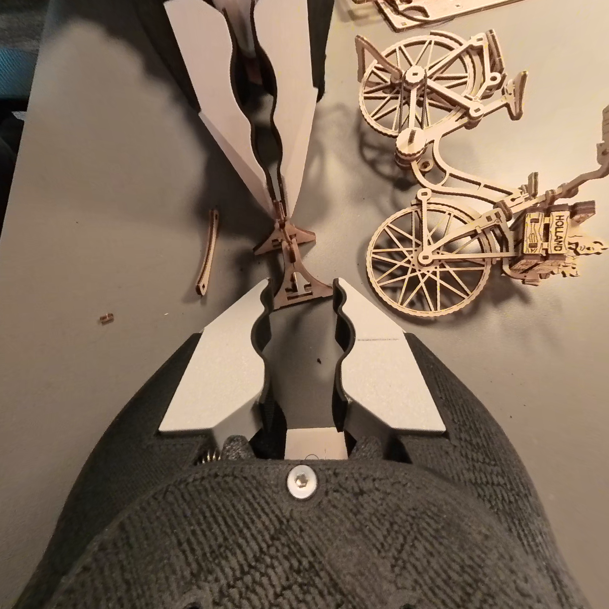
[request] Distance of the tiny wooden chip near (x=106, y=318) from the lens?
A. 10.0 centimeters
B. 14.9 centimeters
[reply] B
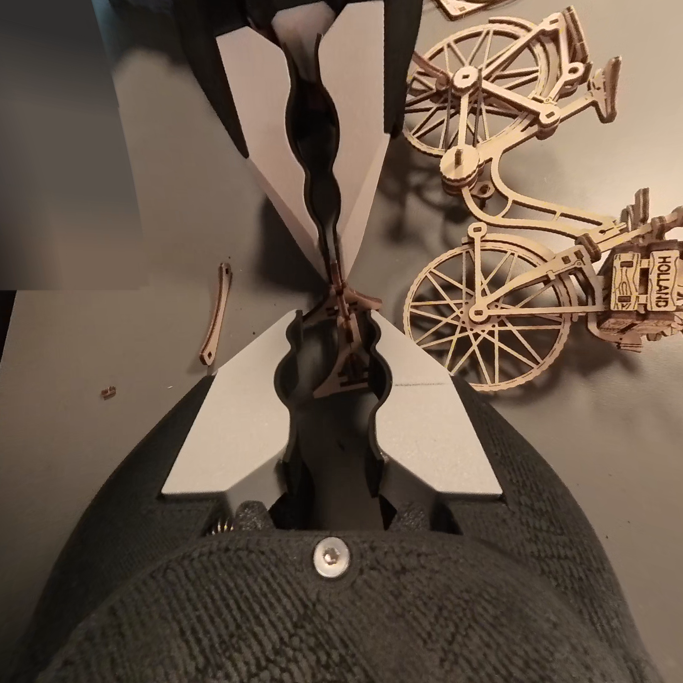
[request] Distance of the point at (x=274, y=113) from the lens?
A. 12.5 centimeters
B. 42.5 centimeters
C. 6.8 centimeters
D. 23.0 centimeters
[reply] A
